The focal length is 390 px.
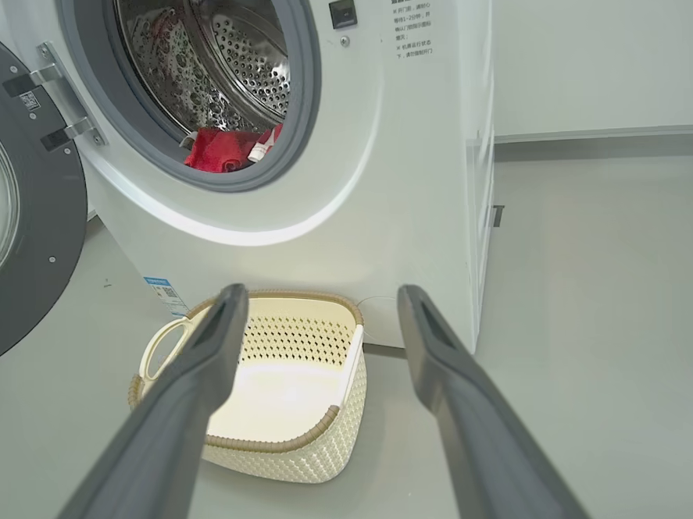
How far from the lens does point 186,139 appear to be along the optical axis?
0.539 m

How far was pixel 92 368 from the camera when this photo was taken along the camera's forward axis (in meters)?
0.721

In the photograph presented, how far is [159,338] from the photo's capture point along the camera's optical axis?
501mm

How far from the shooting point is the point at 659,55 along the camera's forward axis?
780 mm

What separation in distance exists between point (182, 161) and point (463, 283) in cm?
39.8

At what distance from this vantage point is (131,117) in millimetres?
496

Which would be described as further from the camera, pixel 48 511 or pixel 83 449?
pixel 83 449

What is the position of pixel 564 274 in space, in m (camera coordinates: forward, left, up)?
(0.689, -0.365, -0.026)

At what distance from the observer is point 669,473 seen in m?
0.414

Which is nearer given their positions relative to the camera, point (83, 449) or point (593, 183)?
point (83, 449)

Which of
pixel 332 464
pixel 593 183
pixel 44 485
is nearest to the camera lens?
pixel 332 464

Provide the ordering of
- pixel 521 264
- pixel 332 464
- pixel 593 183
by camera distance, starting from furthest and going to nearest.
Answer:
1. pixel 593 183
2. pixel 521 264
3. pixel 332 464

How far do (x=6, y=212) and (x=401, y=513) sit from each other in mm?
575

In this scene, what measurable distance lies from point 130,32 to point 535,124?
2.672 feet

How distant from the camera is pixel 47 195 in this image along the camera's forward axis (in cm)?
45.2

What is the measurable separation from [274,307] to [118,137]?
318 mm

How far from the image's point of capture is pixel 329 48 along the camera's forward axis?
1.211ft

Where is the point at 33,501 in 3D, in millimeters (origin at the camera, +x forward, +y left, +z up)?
(502, 472, -365)

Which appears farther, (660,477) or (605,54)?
(605,54)

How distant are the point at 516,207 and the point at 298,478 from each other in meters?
0.700

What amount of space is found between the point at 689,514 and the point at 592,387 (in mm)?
162

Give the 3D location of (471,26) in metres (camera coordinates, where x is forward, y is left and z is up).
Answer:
(0.364, -0.108, 0.204)

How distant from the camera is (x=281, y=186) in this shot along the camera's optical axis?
479 mm
